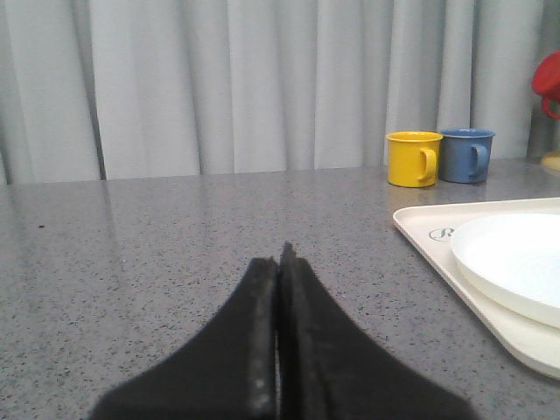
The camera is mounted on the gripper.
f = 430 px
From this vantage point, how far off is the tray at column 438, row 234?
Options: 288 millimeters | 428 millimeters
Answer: 428 millimeters
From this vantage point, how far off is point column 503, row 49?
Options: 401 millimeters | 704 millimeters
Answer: 704 millimeters
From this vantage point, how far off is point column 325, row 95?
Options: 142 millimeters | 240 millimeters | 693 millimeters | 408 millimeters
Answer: 693 millimeters
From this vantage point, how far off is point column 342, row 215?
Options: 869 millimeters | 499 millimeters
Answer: 499 millimeters
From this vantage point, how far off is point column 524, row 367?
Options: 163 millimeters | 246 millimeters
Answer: 246 millimeters
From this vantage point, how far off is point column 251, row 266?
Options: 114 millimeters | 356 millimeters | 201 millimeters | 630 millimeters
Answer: 114 millimeters
